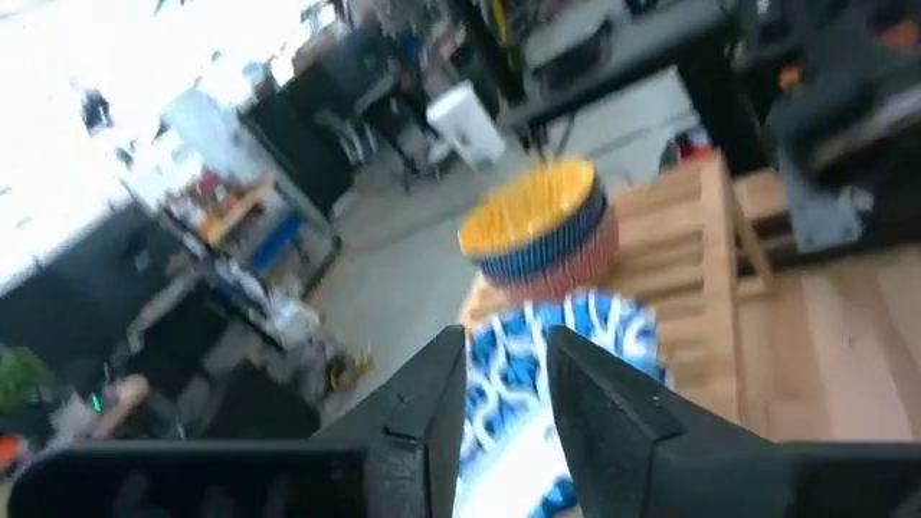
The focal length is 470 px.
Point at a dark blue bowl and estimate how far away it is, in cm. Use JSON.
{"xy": [515, 265], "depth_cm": 32.9}
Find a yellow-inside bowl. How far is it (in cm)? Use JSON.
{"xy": [528, 206], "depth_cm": 37.0}
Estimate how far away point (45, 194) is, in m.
3.95
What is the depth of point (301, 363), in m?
3.36
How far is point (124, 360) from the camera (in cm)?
270.0
